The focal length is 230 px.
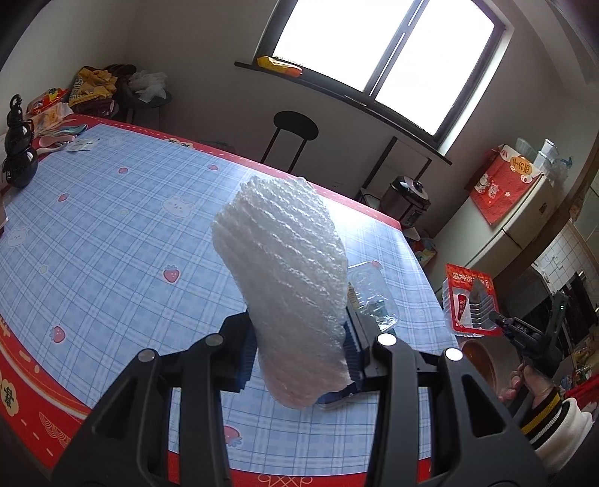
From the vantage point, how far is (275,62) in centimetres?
96.0

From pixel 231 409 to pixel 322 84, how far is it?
1476mm

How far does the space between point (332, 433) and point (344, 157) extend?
143.5 cm

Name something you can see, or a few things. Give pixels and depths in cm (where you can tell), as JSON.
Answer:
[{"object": "black round stool", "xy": [294, 129], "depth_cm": 108.2}, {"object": "black gourd-shaped bottle", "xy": [17, 156]}, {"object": "white foam fruit-net sleeve", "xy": [288, 285]}]

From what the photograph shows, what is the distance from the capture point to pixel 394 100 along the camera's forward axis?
124.0 cm

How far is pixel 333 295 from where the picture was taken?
90 mm

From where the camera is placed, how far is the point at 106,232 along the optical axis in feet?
0.929

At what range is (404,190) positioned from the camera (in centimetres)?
119.1

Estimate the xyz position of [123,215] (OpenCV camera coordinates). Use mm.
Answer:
(-313, -45, 320)

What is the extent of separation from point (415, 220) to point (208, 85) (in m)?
1.435

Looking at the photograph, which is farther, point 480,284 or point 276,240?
point 480,284

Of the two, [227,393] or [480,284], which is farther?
[480,284]

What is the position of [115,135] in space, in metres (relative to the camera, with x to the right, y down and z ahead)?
(-0.538, -0.305, 0.457)

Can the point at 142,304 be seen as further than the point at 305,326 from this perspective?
Yes

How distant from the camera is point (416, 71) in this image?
1068 mm

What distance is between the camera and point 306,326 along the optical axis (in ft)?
0.284

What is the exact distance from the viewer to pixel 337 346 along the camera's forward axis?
88 mm

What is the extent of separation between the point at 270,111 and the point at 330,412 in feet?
4.405
